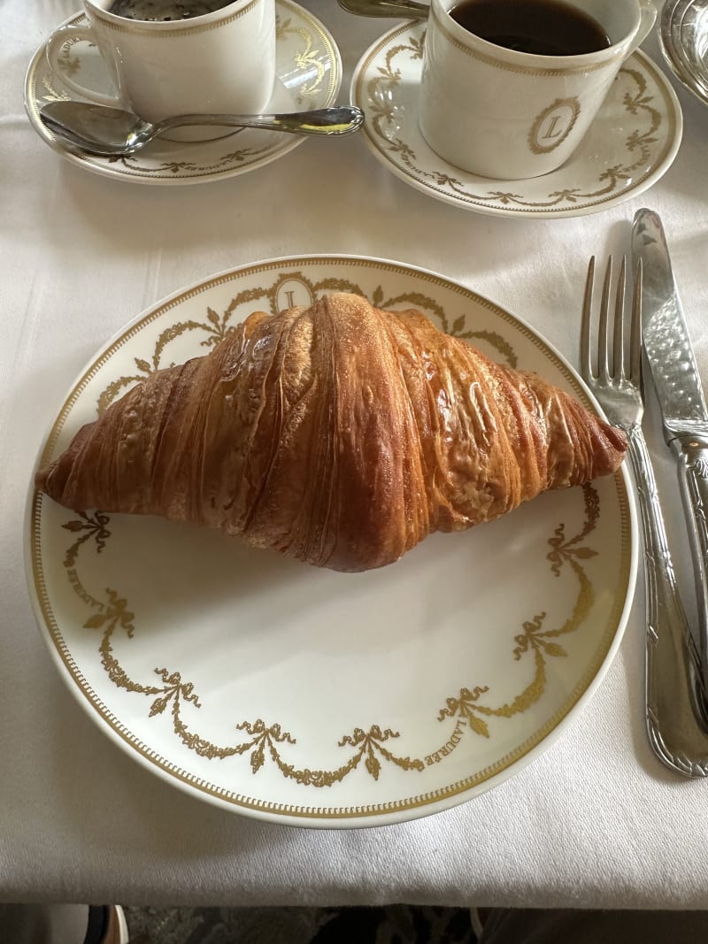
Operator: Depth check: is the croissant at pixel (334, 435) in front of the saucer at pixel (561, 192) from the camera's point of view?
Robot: yep
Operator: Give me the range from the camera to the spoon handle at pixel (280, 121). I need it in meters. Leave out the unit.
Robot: 0.355
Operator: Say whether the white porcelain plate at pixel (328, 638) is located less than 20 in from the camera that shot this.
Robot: yep
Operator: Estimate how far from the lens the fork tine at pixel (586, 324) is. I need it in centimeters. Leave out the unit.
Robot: 32.4
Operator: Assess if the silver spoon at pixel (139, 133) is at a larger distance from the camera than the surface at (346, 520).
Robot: yep
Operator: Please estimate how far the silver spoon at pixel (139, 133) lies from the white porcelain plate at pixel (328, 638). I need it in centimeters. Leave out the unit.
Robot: 22.9
